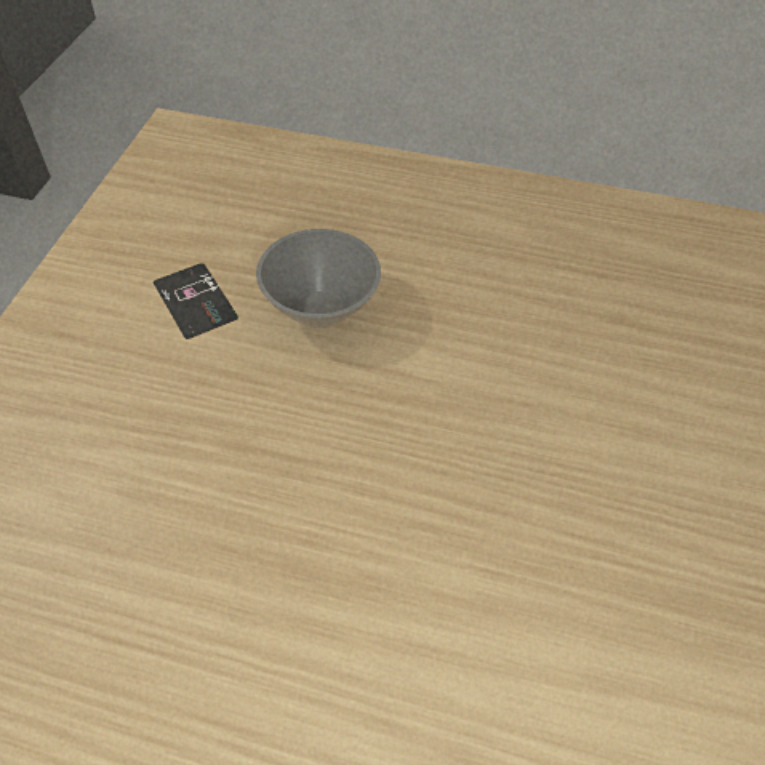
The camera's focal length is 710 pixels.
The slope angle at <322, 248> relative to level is 60°.
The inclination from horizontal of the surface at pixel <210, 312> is 0°.
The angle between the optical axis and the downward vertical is 37°.
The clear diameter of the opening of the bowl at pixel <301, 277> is 10.2 centimetres.
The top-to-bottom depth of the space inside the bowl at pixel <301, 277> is 4.8 centimetres.
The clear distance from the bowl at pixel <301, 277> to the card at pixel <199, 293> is 4.4 centimetres.
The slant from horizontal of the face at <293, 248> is 63°.
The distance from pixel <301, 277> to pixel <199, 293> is 10.1 centimetres.
